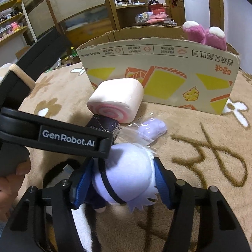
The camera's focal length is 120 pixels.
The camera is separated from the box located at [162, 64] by 5.3 inches.
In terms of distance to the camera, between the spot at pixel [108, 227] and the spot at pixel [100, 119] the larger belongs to the spot at pixel [100, 119].
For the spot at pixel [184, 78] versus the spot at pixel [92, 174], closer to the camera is the spot at pixel [92, 174].
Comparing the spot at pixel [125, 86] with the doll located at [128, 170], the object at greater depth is the spot at pixel [125, 86].
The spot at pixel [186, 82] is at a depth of 5.5 inches.
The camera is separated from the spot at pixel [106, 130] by 6.1 inches.
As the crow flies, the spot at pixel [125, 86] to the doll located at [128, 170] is 4.4 inches.
